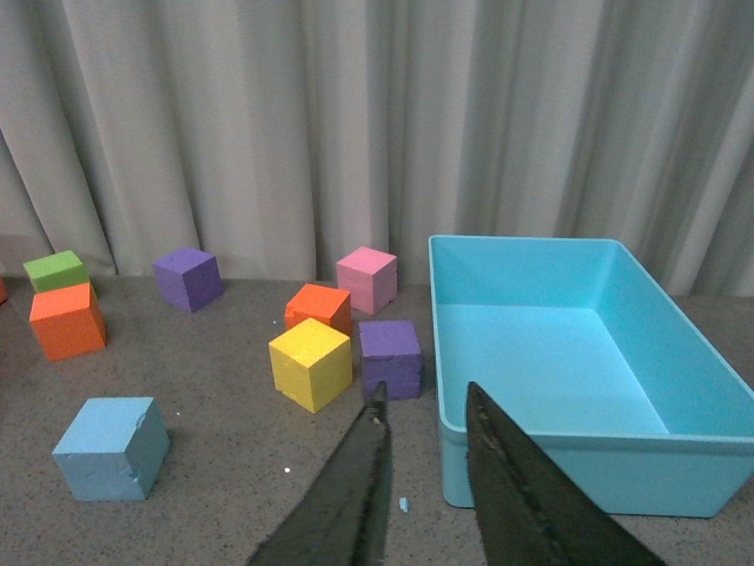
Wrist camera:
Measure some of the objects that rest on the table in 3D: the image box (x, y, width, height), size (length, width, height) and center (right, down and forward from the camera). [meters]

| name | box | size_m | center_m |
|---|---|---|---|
| light blue cube | [52, 397, 118, 104] | [0.060, 0.053, 0.067] | [-0.215, 0.143, 0.386] |

